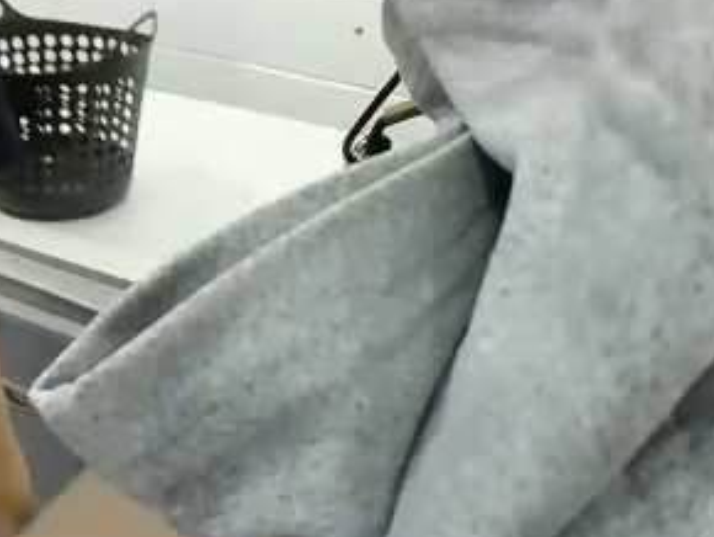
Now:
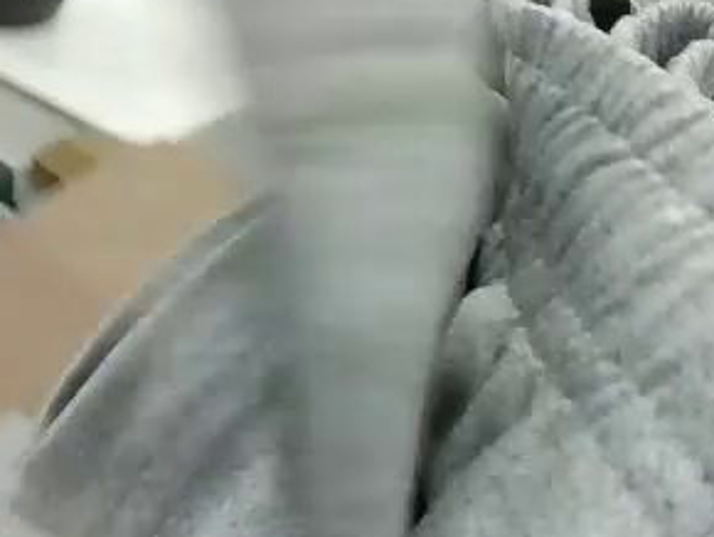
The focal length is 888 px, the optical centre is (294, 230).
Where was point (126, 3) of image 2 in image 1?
[190, 156]
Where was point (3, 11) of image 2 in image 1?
[74, 205]
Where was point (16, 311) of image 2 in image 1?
[157, 515]
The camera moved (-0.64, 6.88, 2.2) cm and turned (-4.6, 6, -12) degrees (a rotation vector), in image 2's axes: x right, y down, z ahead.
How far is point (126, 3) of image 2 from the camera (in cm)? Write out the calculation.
In image 1: (190, 156)
Lens distortion: too large to triangulate
Depth by eye: about 116.0 cm
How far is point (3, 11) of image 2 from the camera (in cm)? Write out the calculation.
In image 1: (74, 205)
Lens distortion: too large to triangulate
Depth by eye: about 91.3 cm
